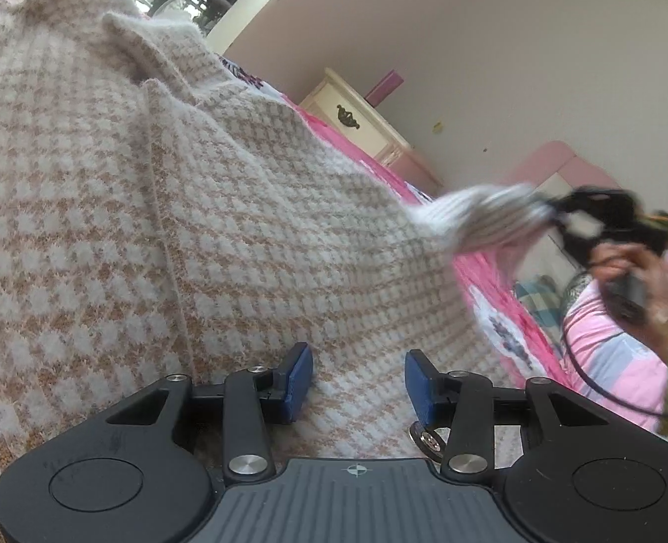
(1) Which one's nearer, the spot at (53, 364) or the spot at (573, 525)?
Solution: spot at (573, 525)
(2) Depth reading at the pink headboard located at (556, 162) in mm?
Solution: 1153
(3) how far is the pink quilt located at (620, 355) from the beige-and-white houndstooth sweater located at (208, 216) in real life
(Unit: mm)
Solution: 816
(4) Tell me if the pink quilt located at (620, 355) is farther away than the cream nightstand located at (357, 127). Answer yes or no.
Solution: no
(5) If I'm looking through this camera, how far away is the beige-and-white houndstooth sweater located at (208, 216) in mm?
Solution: 142
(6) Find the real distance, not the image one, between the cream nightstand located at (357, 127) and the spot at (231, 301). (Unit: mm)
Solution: 1210
